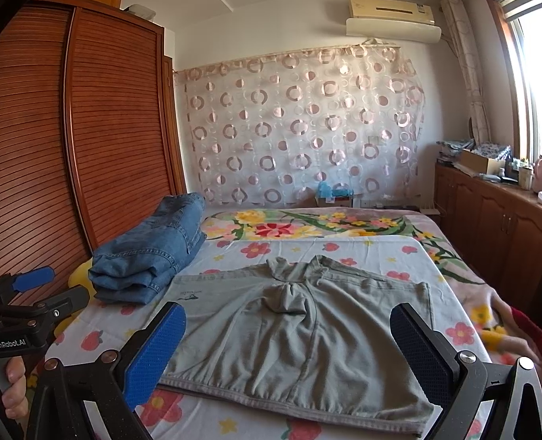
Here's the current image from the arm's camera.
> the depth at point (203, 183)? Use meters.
Point (203, 183) has a depth from the camera of 2.288 metres.
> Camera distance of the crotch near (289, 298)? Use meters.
The photo places the crotch near (289, 298) at a depth of 0.303 metres.
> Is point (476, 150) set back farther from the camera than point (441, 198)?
no
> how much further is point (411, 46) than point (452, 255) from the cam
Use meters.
Relative to point (452, 255), point (411, 46) is further back by 0.727 metres.
